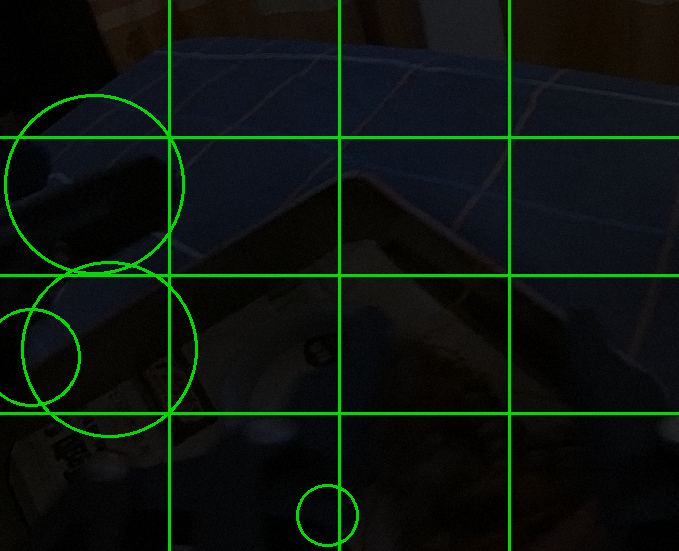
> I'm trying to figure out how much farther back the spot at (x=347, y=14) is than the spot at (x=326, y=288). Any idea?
46.6 centimeters
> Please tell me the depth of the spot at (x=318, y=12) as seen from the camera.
69.6 centimeters
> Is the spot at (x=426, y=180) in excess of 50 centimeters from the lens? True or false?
false
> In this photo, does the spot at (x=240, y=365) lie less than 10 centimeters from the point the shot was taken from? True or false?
false
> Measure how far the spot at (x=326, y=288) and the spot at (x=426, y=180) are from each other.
8.1 centimeters
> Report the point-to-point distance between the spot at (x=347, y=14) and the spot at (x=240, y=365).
61.5 centimeters
